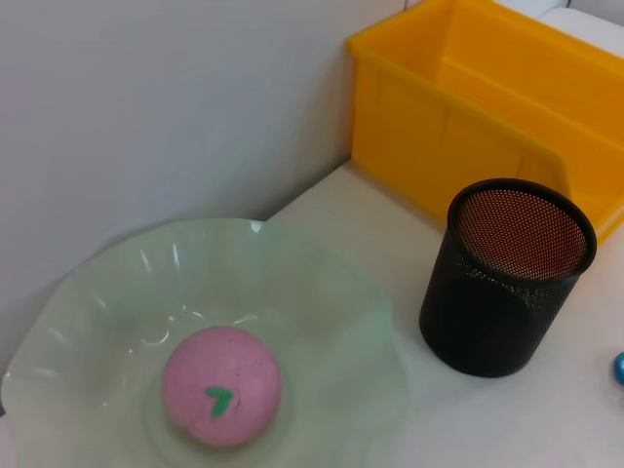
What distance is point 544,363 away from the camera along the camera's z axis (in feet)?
1.310

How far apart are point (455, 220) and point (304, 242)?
0.100 metres

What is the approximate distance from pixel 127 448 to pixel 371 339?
0.156 m

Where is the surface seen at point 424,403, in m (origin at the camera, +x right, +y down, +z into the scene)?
(0.075, 0.105, 0.376)

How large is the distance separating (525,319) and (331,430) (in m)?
0.130

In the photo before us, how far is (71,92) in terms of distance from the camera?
0.299 metres

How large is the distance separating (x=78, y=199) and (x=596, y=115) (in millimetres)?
382

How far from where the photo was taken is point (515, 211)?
37.8 centimetres

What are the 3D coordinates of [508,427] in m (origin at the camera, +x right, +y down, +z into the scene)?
(0.124, 0.117, 0.367)

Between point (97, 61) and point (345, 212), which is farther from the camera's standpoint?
point (345, 212)

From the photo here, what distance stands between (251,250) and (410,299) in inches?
4.83

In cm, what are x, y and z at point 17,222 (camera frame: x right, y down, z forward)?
(-15.4, -0.7, 32.0)

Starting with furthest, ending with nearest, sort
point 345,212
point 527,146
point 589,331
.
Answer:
point 345,212 > point 589,331 > point 527,146

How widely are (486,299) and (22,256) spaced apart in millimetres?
262

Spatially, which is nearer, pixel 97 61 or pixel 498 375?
pixel 97 61

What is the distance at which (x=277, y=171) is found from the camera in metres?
0.473

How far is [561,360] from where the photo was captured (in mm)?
401

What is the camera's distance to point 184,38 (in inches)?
13.03

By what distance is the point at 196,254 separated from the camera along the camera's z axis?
0.395m

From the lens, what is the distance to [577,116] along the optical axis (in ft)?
1.555

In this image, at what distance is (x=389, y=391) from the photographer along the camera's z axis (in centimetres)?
33.2

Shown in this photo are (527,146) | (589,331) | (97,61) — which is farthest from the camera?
(589,331)
